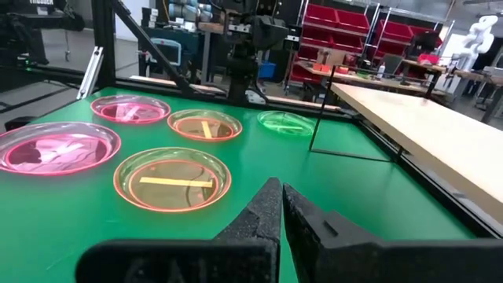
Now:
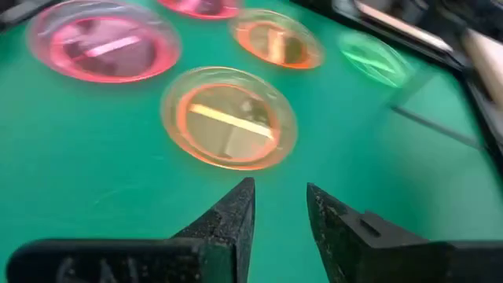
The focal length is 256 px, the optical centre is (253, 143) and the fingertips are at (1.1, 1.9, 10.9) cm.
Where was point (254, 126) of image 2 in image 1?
[196, 183]
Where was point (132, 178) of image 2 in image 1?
[88, 240]
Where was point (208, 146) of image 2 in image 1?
[158, 204]
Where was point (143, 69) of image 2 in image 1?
[91, 161]
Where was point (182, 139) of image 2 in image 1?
[134, 203]
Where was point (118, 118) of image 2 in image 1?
[71, 198]
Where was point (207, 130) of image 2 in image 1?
[155, 192]
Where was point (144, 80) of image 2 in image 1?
[93, 169]
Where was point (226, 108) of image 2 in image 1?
[170, 175]
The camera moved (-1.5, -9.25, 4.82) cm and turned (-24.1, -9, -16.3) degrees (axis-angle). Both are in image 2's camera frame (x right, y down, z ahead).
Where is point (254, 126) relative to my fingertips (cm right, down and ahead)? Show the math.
Same point in image 1: (196, 183)
Lens distortion: small
Corrected for the turn = (196, 183) rotated by (24.1, 9, 16.3) degrees = (243, 63)
Parallax in y = 63 - 126 = -63 px
Pixels from centre = 63 - 143 = -80 px
Depth = (focal length · move down - pixels from centre · move ahead) / parallax = (256 · (-9.25) - (-80) · 4.82) / (-63) = (-2368 - (-385.6)) / (-63) = -1982.4 / (-63) = 31.5 cm
Right of the camera = (x - centre x) · depth / focal length = (254 - 253) · 31.5 / 256 = 0.1 cm
Down from the camera = (y - centre y) · depth / focal length = (126 - 143) · 31.5 / 256 = -2.1 cm
Offset = (right, down, depth) - fingertips = (0.1, -2.1, 31.5) - (1.1, 1.9, 10.9) = (-1.0, -4.0, 20.6) cm
If I closed now, would that point be between the fingertips? no
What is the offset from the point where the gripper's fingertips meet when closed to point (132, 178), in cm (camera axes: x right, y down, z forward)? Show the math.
Same point in image 1: (88, 240)
Lens distortion: small
Corrected for the turn = (88, 240) rotated by (24.1, 9, 16.3) degrees = (140, 87)
Parallax in y = 87 - 178 = -91 px
Pixels from centre = 87 - 143 = -56 px
Depth = (focal length · move down - pixels from centre · move ahead) / parallax = (256 · (-9.25) - (-56) · 4.82) / (-91) = (-2368 - (-269.92)) / (-91) = -2098.08 / (-91) = 23.1 cm
Right of the camera = (x - centre x) · depth / focal length = (132 - 253) · 23.1 / 256 = -10.9 cm
Down from the camera = (y - centre y) · depth / focal length = (178 - 143) · 23.1 / 256 = 3.2 cm
Offset = (right, down, depth) - fingertips = (-10.9, 3.2, 23.1) - (1.1, 1.9, 10.9) = (-12.0, 1.3, 12.2) cm
If I closed now, would that point be between the fingertips? no
